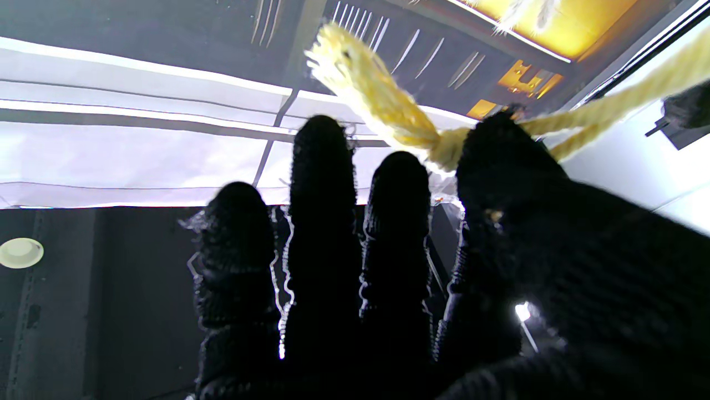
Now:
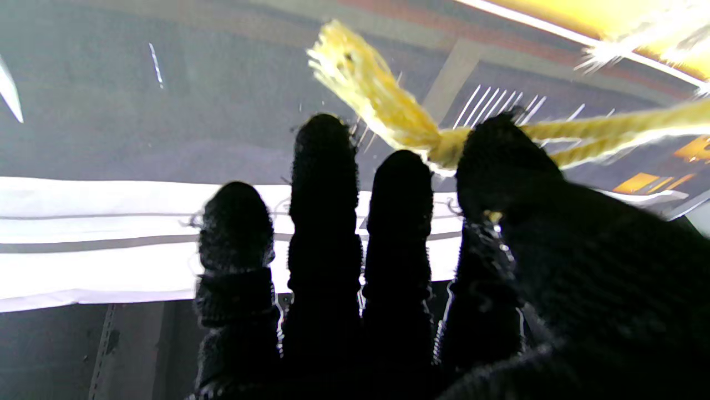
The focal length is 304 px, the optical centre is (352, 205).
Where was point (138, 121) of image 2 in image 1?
out of view
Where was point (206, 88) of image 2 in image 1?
out of view
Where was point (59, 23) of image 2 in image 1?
out of view
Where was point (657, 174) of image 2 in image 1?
[492, 102]
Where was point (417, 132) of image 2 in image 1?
moved
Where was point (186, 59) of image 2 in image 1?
out of view
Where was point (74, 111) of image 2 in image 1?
out of view
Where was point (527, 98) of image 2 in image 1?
[373, 17]
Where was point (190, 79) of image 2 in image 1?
out of view
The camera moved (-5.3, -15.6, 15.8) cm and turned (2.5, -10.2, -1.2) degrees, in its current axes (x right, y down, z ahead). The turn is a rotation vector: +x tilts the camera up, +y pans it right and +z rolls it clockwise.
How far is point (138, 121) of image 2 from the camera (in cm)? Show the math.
In image 1: out of view, so can't triangulate
Estimated depth ≈ 22.1 cm
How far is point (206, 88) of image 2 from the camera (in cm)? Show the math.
In image 1: out of view, so can't triangulate
Estimated depth ≈ 21.3 cm
